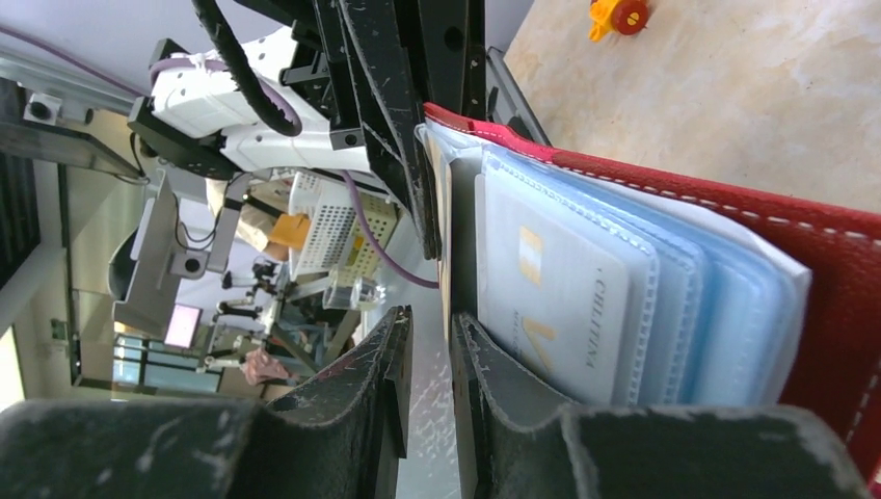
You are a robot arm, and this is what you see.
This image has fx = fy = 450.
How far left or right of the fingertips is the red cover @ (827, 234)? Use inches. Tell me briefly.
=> 2.5 inches right.
